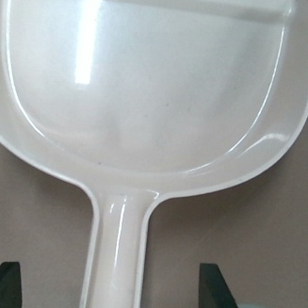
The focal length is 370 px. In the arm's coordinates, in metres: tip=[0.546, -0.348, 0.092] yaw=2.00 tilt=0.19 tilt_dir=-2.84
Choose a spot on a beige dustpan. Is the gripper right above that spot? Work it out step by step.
Beige dustpan: pixel (139, 73)
Going straight down, the gripper lands at: (112, 270)
Gap right in the image: about 0.019 m
Gap up in the image: about 0.129 m
Image right, in the arm's axes = (cos(yaw), sin(yaw)) = (cos(2.00), sin(2.00)) = (-0.416, 0.909)
Image up, in the arm's axes = (-sin(yaw), cos(yaw)) = (-0.909, -0.416)
Move = gap right * image right + gap up * image up = 0.019 * (-0.416, 0.909) + 0.129 * (-0.909, -0.416) = (-0.125, -0.036) m
Target = tip + move = (0.546, -0.348) + (-0.125, -0.036) = (0.421, -0.384) m
Length of the move = sqrt((-0.125)^2 + (-0.036)^2) = 0.130 m
Lined up (within 0.02 m)? 0.130 >= 0.02, so no
